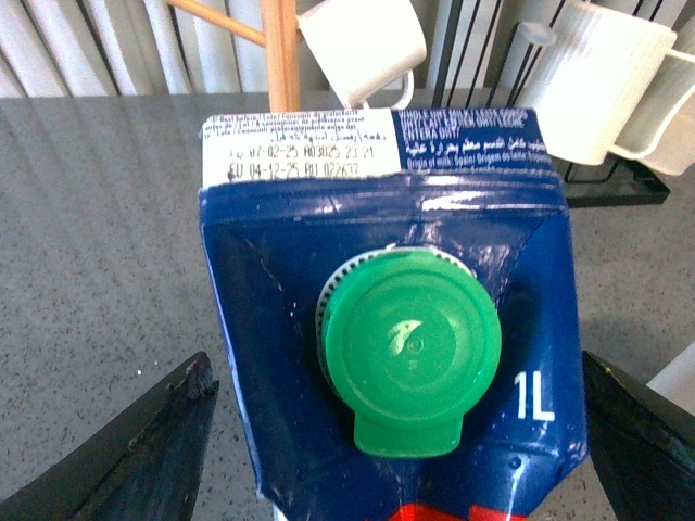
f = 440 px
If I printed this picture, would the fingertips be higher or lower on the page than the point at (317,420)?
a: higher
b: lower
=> a
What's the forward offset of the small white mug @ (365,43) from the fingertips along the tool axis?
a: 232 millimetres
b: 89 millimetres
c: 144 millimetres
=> a
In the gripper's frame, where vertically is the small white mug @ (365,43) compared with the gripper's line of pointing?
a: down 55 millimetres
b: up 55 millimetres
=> b
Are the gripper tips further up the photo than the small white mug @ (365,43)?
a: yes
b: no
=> b
